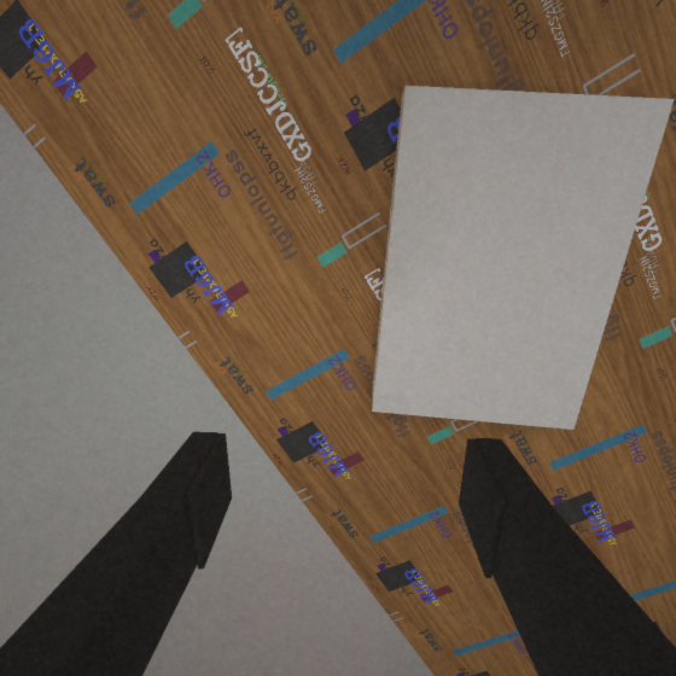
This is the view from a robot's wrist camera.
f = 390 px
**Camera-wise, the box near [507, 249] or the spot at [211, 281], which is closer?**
The box near [507, 249].

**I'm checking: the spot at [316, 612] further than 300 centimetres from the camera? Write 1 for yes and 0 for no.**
0

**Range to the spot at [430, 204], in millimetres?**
229 millimetres.

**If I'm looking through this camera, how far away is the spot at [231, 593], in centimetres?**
153.8 centimetres.

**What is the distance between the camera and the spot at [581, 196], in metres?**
0.222 metres.

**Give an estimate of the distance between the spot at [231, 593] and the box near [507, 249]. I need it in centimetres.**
175.4 centimetres.

